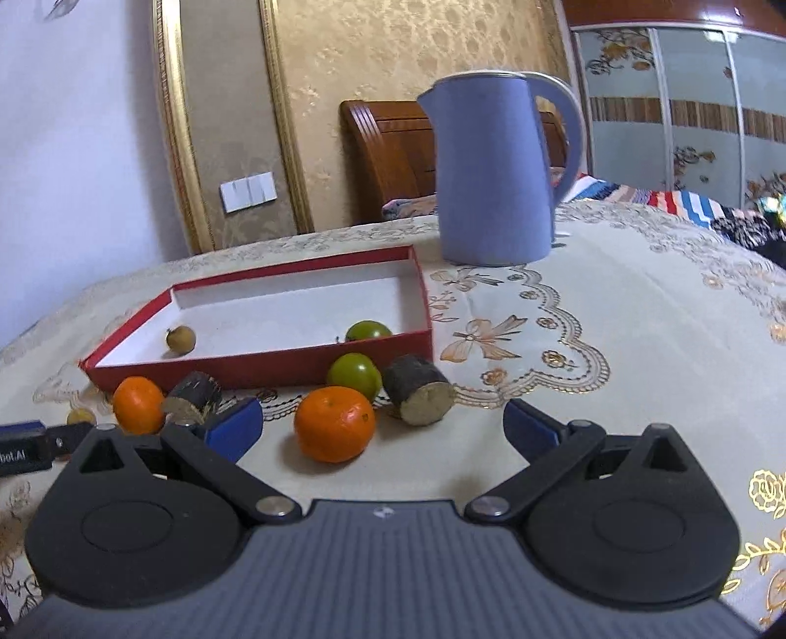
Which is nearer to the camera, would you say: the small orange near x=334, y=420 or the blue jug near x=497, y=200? the small orange
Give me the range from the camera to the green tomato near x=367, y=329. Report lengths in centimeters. 25.6 centimeters
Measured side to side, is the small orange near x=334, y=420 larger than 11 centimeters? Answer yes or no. no
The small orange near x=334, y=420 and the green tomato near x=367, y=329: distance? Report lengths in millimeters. 89 millimeters
